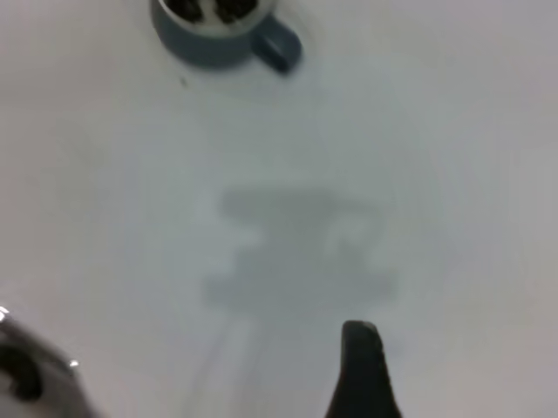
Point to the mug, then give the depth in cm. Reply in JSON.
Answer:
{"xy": [222, 36], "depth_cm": 35.3}

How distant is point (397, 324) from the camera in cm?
47.0

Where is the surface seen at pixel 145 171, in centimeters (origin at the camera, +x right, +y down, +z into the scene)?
(-10.6, -3.5, 43.7)

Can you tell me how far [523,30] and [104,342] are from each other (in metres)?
0.449

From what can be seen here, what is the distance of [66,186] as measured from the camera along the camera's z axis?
16.96 inches

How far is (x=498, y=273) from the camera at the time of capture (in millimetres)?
478

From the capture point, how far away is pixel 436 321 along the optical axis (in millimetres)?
474

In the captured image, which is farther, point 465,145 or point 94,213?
point 465,145

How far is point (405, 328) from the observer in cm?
47.1

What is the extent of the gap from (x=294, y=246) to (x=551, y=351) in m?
0.257

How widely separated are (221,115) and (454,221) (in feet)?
0.733

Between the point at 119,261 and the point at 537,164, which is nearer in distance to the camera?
the point at 119,261

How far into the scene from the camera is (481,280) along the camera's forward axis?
0.476m

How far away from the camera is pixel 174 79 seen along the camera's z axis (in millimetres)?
437

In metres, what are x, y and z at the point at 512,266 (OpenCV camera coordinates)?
(0.213, 0.048, 0.479)

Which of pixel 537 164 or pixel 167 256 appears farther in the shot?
pixel 537 164

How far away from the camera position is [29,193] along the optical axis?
428 mm

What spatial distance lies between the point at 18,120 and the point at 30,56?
0.052 meters
